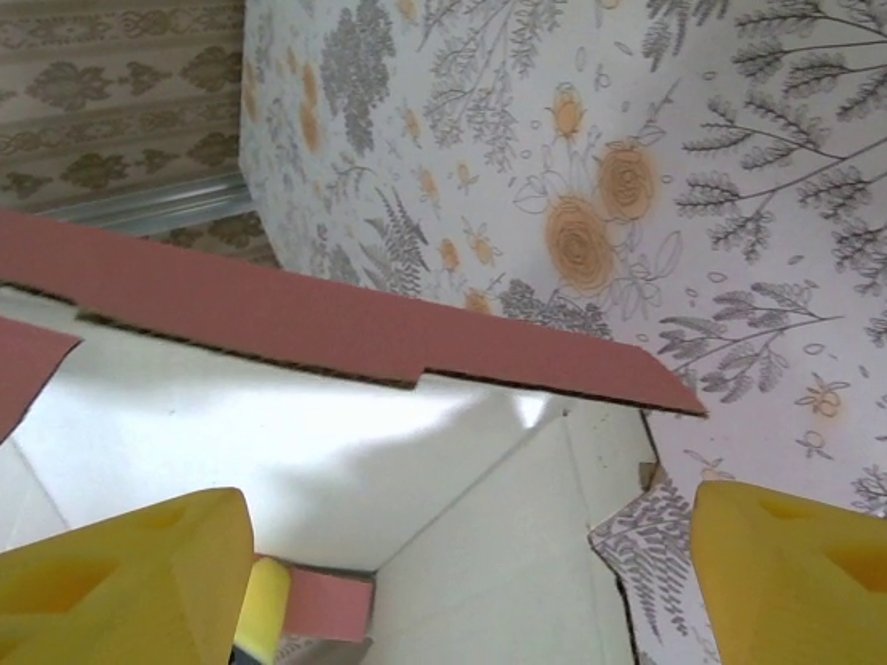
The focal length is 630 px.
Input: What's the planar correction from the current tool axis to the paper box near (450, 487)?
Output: left: 0.5 centimetres; down: 5.9 centimetres
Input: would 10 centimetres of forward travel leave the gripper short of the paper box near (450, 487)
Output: no
